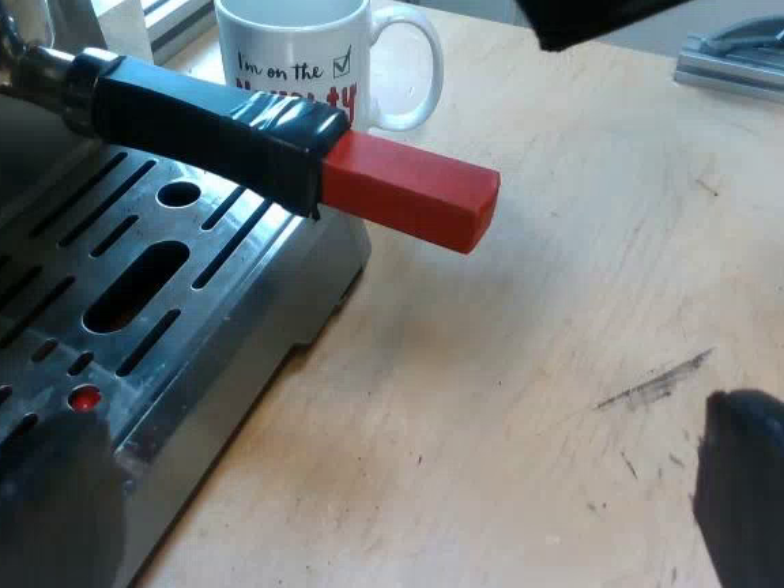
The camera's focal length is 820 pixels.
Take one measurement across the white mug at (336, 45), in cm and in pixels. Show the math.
Actual span ≈ 13.2 cm
Edges: (215, 3), (441, 83)
Span in the image = √((441 - 215)² + (83 - 3)²) = 240 px
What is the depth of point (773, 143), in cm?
51.3
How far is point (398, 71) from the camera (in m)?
0.573
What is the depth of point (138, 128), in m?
0.241
